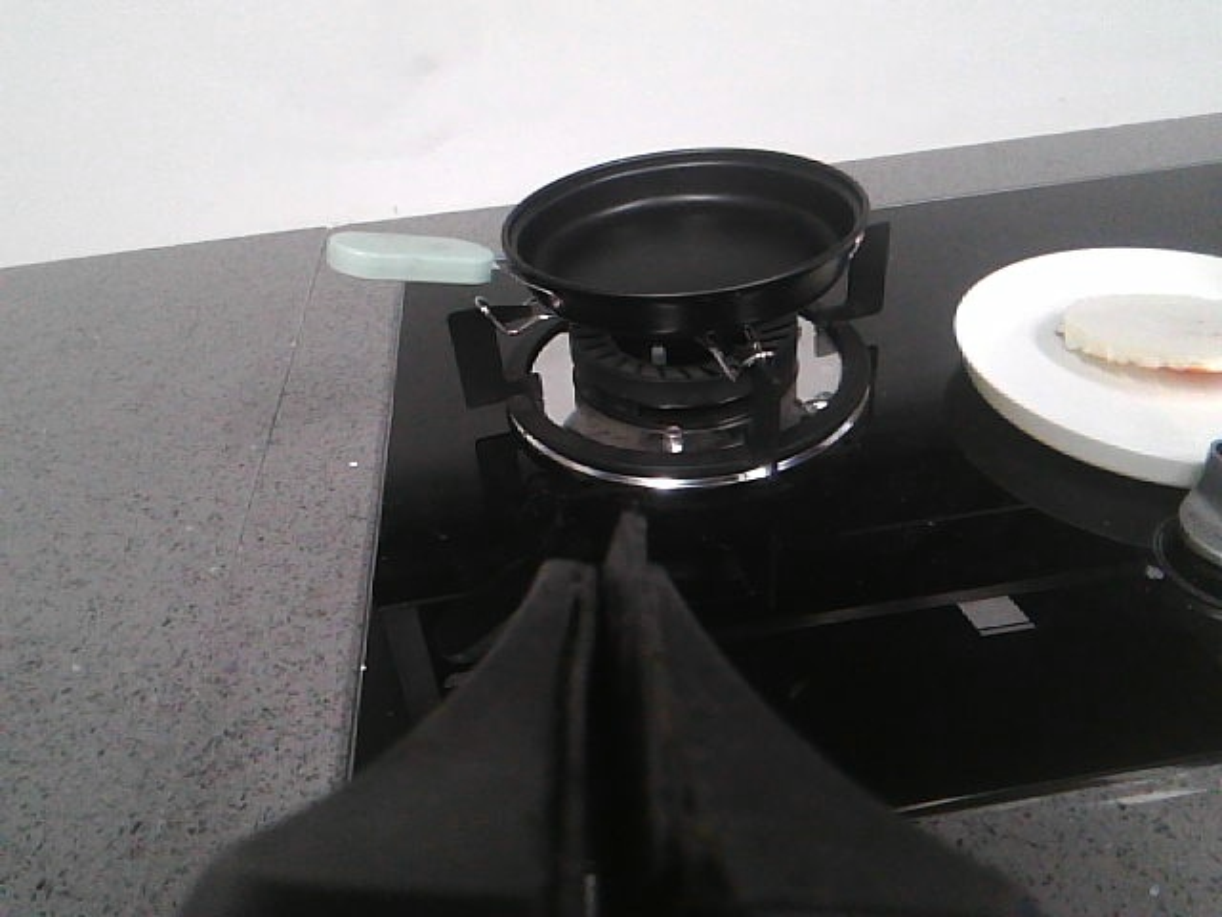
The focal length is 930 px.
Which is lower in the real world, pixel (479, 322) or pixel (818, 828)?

Pixel (479, 322)

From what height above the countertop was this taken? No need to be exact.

26 cm

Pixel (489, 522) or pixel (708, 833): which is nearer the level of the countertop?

Pixel (489, 522)

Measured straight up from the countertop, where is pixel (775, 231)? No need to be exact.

7 cm

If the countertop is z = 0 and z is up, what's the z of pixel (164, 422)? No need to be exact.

0 cm

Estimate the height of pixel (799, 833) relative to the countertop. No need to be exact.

20 cm

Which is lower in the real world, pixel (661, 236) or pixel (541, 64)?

Pixel (661, 236)

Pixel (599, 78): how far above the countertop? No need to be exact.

8 cm

